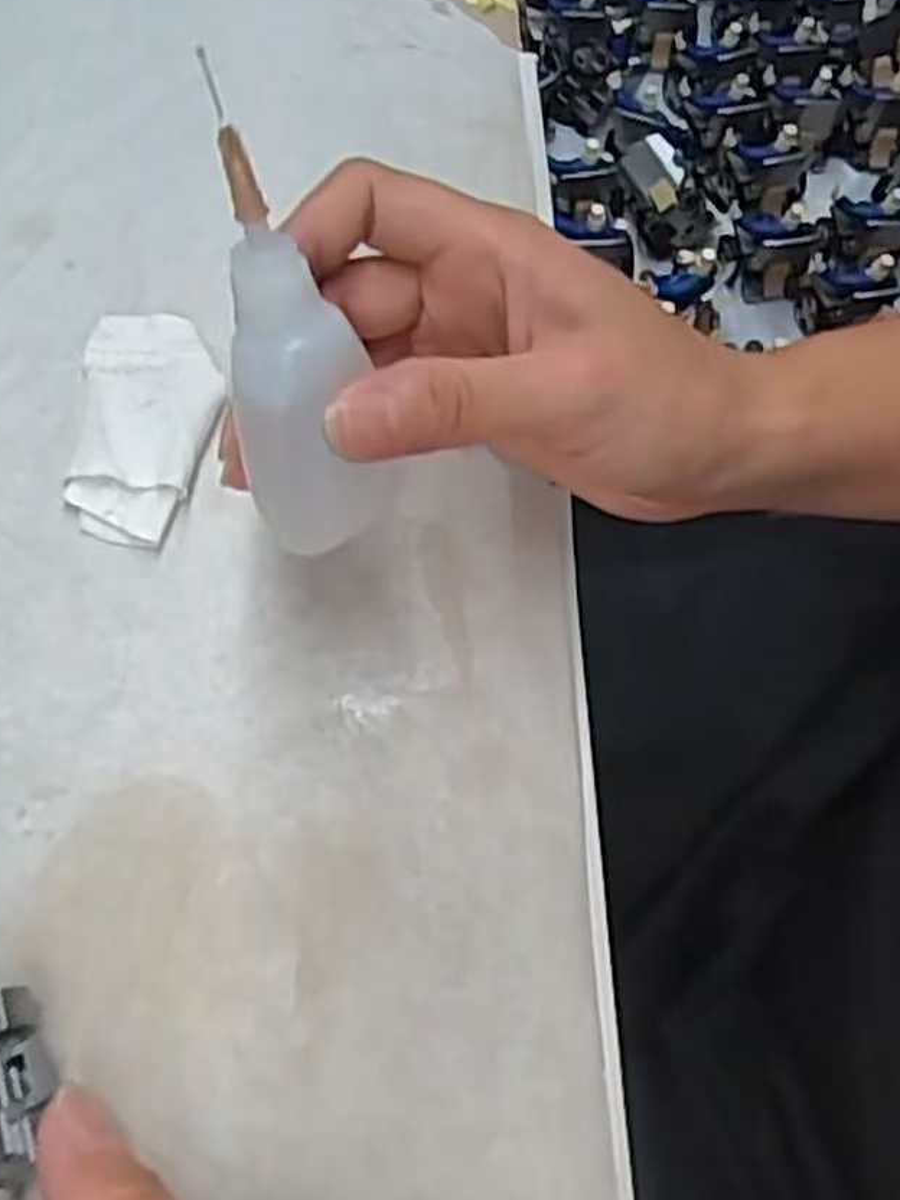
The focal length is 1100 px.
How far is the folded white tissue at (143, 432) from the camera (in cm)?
29.2
